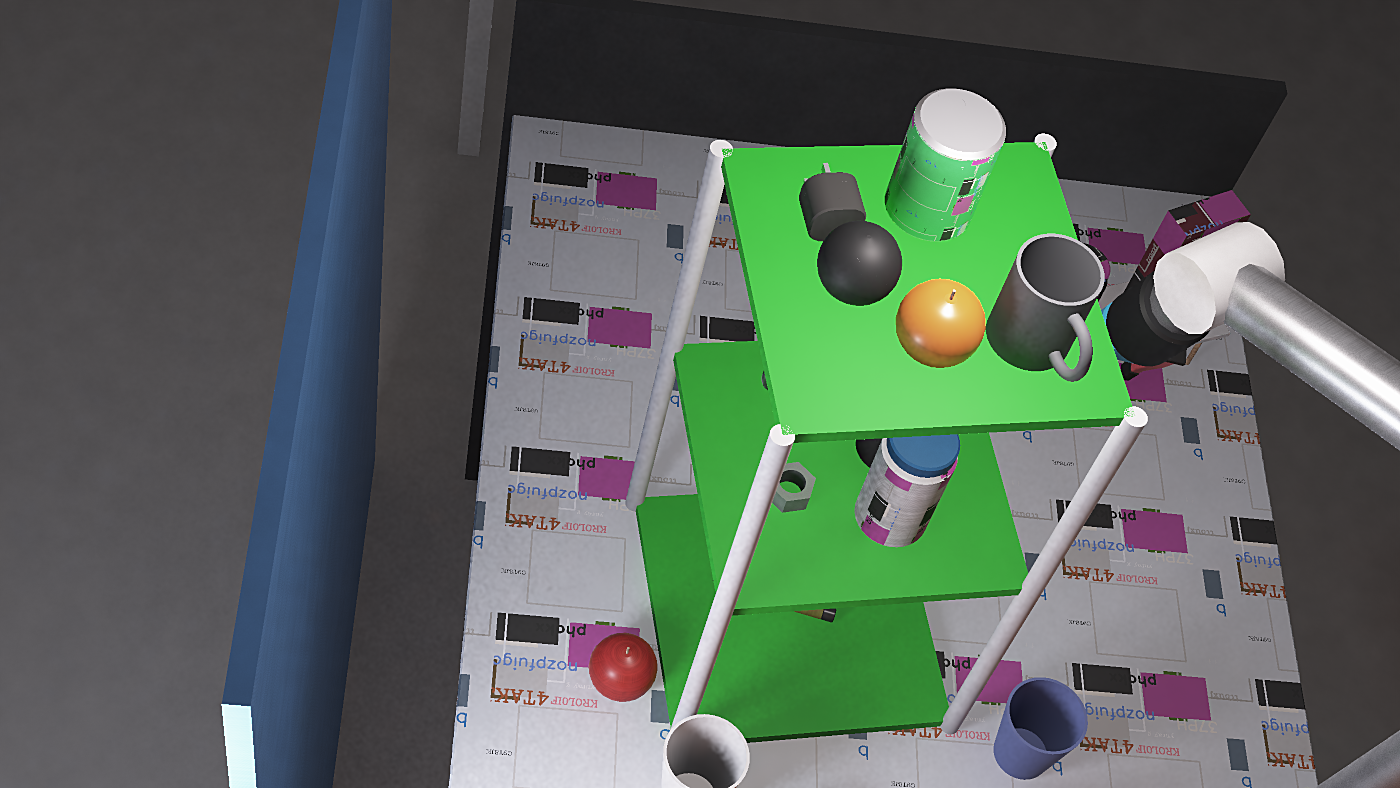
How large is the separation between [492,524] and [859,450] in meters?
0.444

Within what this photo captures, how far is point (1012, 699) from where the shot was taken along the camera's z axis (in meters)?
1.969

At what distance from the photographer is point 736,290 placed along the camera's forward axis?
2.302 m

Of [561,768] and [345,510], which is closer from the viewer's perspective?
[561,768]

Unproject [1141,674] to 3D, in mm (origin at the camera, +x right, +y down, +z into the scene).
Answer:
(464, 295, 2098)

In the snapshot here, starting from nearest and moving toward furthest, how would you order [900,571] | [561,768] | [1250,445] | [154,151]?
[900,571] < [561,768] < [1250,445] < [154,151]

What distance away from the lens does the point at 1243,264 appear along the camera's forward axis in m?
1.637

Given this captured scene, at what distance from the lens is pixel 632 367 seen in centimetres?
221.8

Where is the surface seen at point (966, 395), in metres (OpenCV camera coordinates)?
(0.207, 0.001, 1.548)

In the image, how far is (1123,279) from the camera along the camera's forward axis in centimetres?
240.2

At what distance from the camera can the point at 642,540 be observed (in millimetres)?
2083

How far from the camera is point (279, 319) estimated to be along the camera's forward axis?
3.197 m

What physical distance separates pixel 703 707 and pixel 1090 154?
35.15 inches

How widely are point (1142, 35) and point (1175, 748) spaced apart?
84.39 inches

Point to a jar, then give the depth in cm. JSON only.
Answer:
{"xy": [905, 487], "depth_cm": 170.6}

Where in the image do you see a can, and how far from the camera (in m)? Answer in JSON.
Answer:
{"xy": [944, 164], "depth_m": 1.550}

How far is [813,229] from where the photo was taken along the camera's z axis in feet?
5.231

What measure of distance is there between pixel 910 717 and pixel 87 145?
6.411ft

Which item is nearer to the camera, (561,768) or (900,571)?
(900,571)
